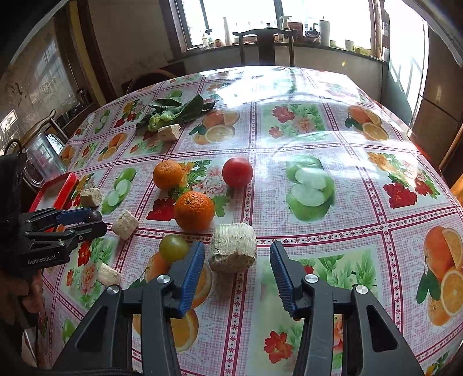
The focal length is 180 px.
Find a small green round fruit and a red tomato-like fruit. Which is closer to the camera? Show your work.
Small green round fruit: at (174, 247), depth ≈ 12.9 cm
Red tomato-like fruit: at (237, 171), depth ≈ 17.1 cm
Depths: 12.9 < 17.1
Closer: small green round fruit
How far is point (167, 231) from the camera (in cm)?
16.5
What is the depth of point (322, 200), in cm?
15.1
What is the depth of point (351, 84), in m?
0.294
